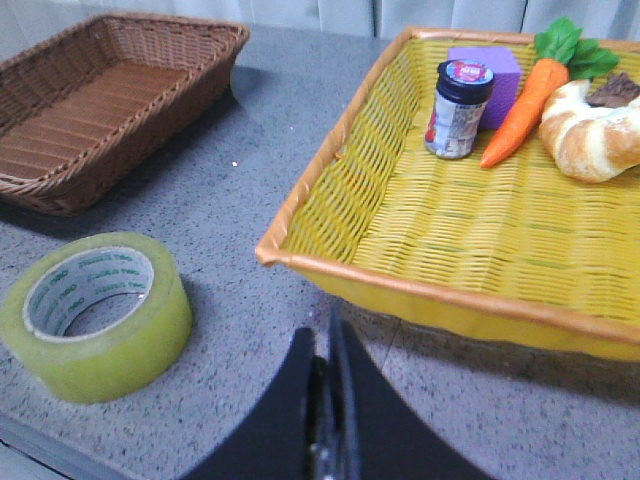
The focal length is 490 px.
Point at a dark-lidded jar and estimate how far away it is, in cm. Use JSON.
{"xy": [465, 80], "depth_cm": 41.9}
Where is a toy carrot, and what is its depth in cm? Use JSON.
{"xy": [567, 57], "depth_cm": 49.1}
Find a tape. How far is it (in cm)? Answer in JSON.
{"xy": [101, 365], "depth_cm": 29.2}
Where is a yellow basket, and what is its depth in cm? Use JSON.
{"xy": [516, 252], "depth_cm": 37.6}
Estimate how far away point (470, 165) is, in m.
0.46
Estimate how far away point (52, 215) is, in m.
0.46
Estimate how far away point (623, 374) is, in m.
0.31
